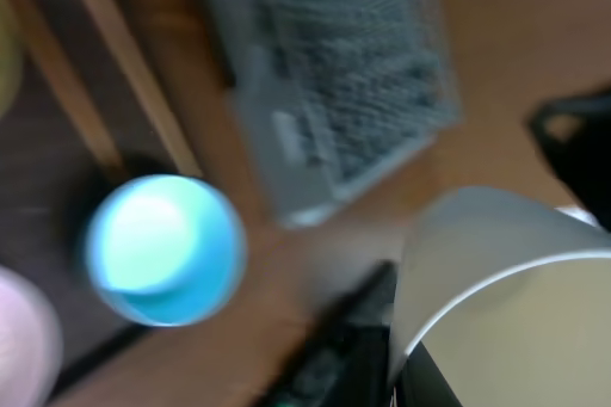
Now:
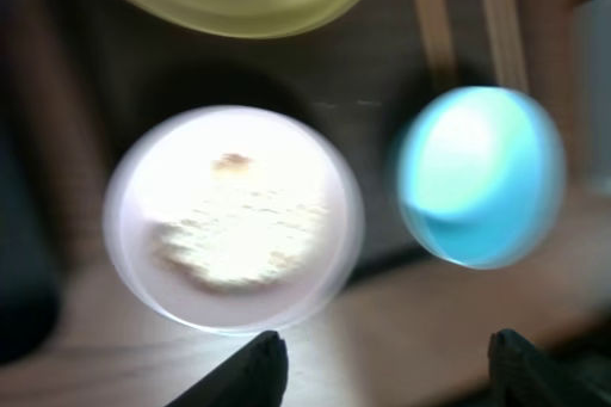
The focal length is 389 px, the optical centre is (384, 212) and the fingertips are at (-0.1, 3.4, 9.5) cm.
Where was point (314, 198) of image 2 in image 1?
out of view
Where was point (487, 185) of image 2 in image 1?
[184, 252]
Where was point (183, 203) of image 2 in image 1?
out of view
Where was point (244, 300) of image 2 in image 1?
out of view
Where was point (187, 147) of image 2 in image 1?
out of view
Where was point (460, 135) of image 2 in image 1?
[146, 217]
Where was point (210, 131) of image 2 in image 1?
out of view
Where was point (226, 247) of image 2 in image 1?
out of view
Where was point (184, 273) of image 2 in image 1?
out of view
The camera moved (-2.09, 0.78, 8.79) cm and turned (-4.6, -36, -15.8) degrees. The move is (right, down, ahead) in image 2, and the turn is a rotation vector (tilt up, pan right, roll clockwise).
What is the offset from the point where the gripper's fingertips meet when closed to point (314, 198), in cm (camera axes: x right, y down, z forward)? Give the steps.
Same point in image 1: out of view, so can't triangulate
Estimated depth ≈ 24.1 cm
Right of the camera = (x − centre x) × depth ÷ focal length = (314 − 384) × 24.1 ÷ 389 = -4.3 cm
Down from the camera = (y − centre y) × depth ÷ focal length = (198 − 212) × 24.1 ÷ 389 = -0.9 cm
Offset = (right, down, depth) − fingertips = (-4.3, -0.9, 24.1) − (-0.1, 3.4, 9.5) = (-4.2, -4.3, 14.6) cm
Between the fingers? no
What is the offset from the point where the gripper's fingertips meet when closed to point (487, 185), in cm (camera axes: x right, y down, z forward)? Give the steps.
Same point in image 1: (184, 252)
Lens distortion: small
With the camera's turn undone = (184, 252) rotated by (4.6, 36, 15.8) degrees = (443, 200)
Parallax in x = 443 − 487 = -44 px
Pixels from centre = 443 − 384 = 59 px
Depth = (focal length × move right − pixels from centre × move ahead) ÷ parallax = (389 × (-2.09) − 59 × 8.79) ÷ (-44) = (-813.01 − 518.61) ÷ (-44) = -1331.62 ÷ (-44) = 30.3 cm
Right of the camera = (x − centre x) × depth ÷ focal length = (487 − 384) × 30.3 ÷ 389 = 8.0 cm
Down from the camera = (y − centre y) × depth ÷ focal length = (185 − 212) × 30.3 ÷ 389 = -2.1 cm
Offset = (right, down, depth) − fingertips = (8.0, -2.1, 30.3) − (-0.1, 3.4, 9.5) = (8.1, -5.5, 20.8) cm
Between the fingers? no
